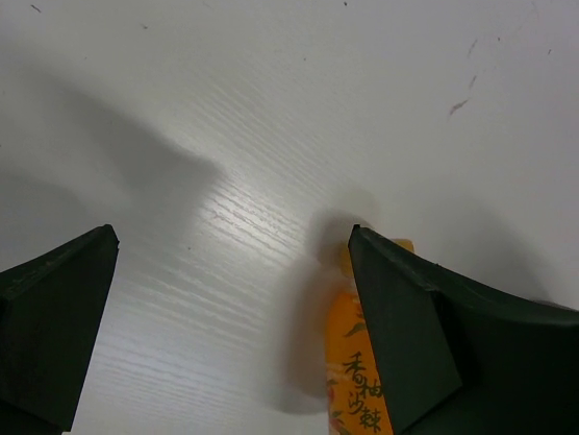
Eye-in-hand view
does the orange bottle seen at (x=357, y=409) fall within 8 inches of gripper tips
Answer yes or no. Yes.
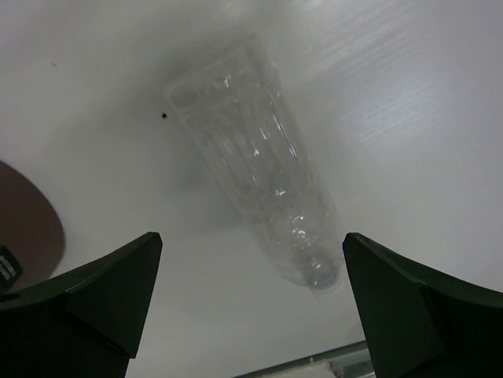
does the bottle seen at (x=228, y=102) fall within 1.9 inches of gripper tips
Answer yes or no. No.
